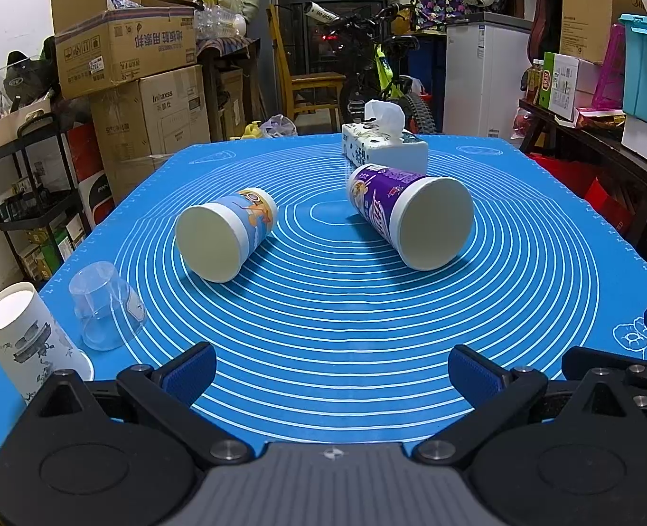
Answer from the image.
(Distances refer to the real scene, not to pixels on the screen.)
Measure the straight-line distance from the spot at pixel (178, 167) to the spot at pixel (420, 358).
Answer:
530 mm
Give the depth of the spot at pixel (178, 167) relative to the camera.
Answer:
574 mm
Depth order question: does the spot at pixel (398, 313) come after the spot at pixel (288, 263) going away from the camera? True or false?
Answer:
false
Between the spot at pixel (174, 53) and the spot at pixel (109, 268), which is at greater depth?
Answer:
the spot at pixel (174, 53)
